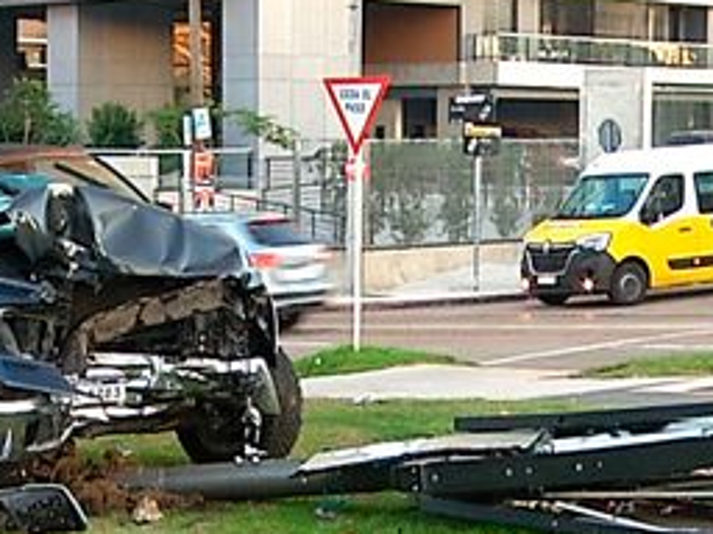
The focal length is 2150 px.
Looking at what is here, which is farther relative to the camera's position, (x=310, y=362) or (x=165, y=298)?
(x=310, y=362)

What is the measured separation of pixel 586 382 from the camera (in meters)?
17.4

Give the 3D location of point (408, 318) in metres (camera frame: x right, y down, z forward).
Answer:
(0.81, 0.82, 34.24)

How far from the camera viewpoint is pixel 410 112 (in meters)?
65.9

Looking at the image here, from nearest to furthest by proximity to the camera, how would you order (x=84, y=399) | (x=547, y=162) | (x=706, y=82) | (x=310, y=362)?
(x=84, y=399) → (x=310, y=362) → (x=547, y=162) → (x=706, y=82)

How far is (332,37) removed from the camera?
5867cm

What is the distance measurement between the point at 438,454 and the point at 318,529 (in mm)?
621

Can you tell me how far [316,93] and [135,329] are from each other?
48119 mm

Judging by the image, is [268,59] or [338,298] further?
[268,59]

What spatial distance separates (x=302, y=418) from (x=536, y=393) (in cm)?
374

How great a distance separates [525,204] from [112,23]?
64.1ft

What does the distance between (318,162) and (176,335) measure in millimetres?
33126

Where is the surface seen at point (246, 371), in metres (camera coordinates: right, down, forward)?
(-0.56, 0.53, 10.87)

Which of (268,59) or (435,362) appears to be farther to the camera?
(268,59)

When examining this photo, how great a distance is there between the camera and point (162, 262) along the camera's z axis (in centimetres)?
1042

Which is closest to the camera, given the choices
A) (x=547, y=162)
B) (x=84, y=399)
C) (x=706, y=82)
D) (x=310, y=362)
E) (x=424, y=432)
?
(x=84, y=399)

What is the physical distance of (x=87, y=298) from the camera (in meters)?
10.3

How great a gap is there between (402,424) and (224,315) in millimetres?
2845

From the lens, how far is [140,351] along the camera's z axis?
34.9 ft

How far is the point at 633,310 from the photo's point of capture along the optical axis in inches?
1325

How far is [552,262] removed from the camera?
34947 millimetres

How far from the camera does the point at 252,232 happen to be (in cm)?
2925

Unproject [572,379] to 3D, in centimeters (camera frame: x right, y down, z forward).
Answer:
(178, 94, 1791)
